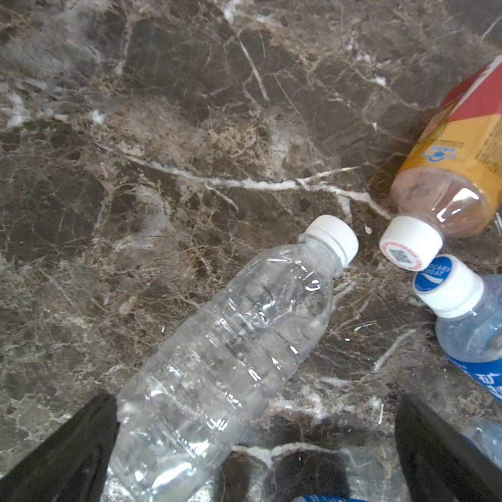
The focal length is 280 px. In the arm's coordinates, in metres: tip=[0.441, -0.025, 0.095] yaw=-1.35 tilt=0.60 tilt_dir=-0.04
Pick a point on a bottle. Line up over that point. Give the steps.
Bottle: at (193, 398)
Going straight down, the gripper lands at: (239, 378)
Error right in the image ≈ -0.021 m
Error up in the image ≈ -0.006 m
Image right, in the arm's axes = (cos(yaw), sin(yaw)) = (cos(-1.35), sin(-1.35)) = (0.219, -0.976)
Image up, in the arm's axes = (-sin(yaw), cos(yaw)) = (0.976, 0.219)
Move = error right * image right + error up * image up = -0.021 * (0.219, -0.976) + (-0.006) * (0.976, 0.219) = (-0.010, 0.019) m
Target = tip + move = (0.441, -0.025) + (-0.010, 0.019) = (0.431, -0.006) m
Length of the move = sqrt((-0.010)^2 + 0.019^2) = 0.021 m
Lined up before moving (within 0.02 m)? 0.021 >= 0.02, so no
